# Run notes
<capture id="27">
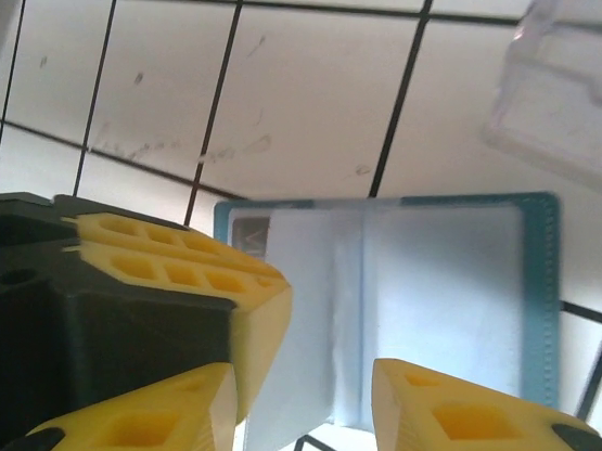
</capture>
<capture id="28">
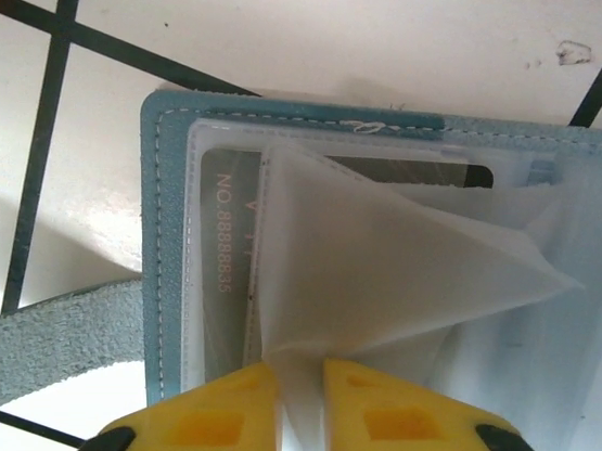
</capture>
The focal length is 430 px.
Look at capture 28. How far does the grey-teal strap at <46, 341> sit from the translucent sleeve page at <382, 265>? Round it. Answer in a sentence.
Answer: The distance of the translucent sleeve page at <382, 265> from the grey-teal strap at <46, 341> is about 7 centimeters.
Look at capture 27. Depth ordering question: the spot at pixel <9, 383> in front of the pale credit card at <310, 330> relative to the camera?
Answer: yes
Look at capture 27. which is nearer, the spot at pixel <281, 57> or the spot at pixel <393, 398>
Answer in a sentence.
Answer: Of the spot at pixel <281, 57> and the spot at pixel <393, 398>, the shallower in depth is the spot at pixel <393, 398>.
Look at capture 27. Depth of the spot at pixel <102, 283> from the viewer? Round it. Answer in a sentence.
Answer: The distance from the camera to the spot at pixel <102, 283> is 8 centimeters.
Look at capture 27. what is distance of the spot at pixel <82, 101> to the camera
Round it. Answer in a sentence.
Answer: The depth of the spot at pixel <82, 101> is 28 centimeters.
